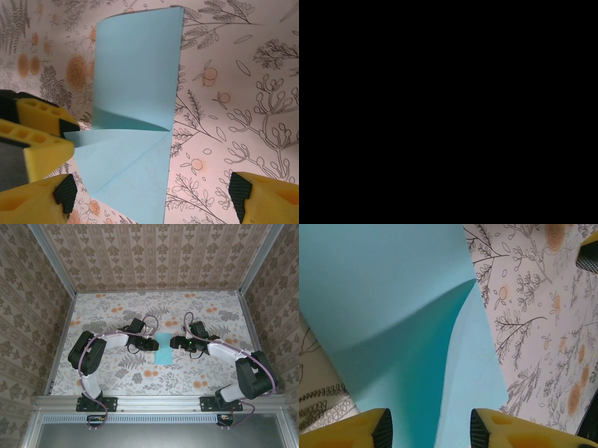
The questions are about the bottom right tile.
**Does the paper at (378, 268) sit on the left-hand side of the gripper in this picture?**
Yes.

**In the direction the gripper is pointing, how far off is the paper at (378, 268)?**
~4.1 cm.

